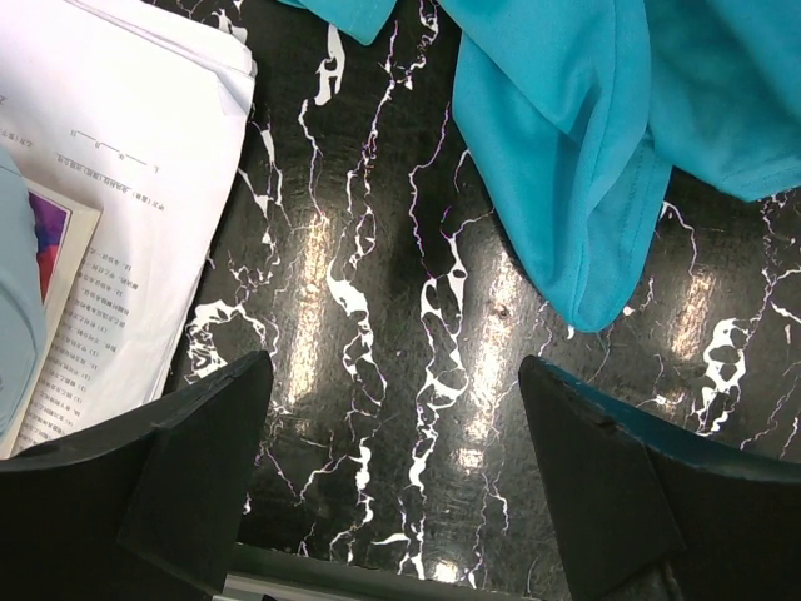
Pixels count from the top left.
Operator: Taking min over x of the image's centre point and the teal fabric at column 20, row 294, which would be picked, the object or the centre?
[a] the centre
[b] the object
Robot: b
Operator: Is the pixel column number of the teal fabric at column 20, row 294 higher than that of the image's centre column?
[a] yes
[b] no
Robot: b
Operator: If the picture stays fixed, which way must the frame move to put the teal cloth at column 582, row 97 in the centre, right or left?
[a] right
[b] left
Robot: a
